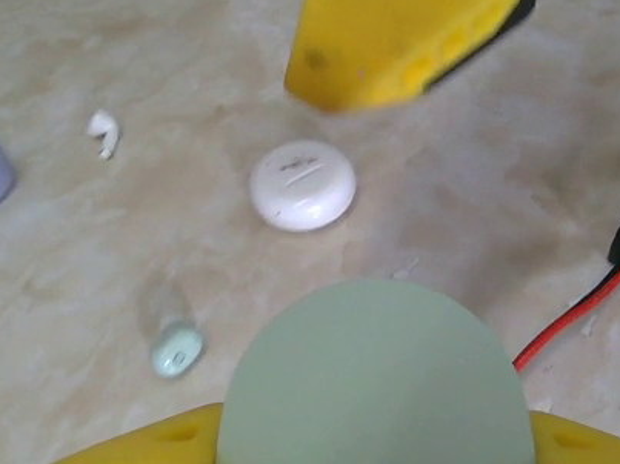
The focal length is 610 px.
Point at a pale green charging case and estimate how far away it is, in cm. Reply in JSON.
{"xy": [368, 447], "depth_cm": 7.4}
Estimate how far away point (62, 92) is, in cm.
36.8
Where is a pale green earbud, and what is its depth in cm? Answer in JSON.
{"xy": [176, 351], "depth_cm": 23.1}
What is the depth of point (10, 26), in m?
0.427
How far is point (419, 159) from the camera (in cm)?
30.6
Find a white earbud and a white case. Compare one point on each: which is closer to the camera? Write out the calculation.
White earbud: pixel (103, 131), depth ≈ 33.4 cm
White case: pixel (302, 183), depth ≈ 27.3 cm
Comparison: 27.3 < 33.4
Closer: white case
